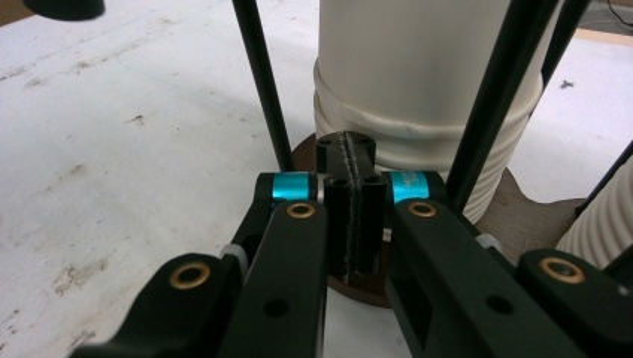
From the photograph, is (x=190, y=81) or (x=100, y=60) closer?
(x=190, y=81)

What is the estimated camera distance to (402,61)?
0.268ft

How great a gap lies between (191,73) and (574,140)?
0.260 metres

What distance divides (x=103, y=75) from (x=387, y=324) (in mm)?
287

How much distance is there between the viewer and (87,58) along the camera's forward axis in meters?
0.292

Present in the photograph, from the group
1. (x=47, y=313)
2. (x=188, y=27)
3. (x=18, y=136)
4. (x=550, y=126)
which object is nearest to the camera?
(x=47, y=313)

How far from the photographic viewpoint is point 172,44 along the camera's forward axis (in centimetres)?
30.1

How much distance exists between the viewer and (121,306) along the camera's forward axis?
0.422 feet

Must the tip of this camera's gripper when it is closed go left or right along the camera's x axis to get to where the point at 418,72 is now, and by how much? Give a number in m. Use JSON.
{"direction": "right", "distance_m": 0.017}

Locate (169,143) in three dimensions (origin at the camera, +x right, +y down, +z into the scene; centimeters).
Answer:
(-9.0, -2.1, 19.8)

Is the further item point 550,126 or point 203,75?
point 203,75

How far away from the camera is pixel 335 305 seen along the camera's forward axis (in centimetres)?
12.3

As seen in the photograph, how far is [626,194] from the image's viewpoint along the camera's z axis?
0.081 metres

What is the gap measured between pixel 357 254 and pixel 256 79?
6.4cm

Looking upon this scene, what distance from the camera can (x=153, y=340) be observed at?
4.0 centimetres

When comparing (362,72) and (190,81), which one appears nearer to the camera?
(362,72)

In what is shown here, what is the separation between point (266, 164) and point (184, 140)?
60 millimetres

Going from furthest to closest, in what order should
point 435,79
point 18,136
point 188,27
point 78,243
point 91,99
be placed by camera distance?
1. point 188,27
2. point 91,99
3. point 18,136
4. point 78,243
5. point 435,79

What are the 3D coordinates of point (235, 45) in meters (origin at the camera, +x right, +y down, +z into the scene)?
(-0.072, -0.118, 0.287)

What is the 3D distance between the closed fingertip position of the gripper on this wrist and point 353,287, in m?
0.032

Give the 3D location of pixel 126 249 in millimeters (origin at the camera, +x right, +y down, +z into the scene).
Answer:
(-87, 33, 147)

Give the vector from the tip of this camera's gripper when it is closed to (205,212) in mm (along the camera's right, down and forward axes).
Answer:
(-63, 10, 46)

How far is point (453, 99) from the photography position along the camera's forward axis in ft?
0.276

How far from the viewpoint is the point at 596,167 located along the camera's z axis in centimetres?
16.0

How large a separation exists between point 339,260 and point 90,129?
0.214 metres

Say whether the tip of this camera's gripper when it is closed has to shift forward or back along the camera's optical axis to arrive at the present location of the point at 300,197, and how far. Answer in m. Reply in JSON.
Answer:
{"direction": "back", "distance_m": 0.035}

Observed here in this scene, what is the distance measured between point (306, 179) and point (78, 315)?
117 mm
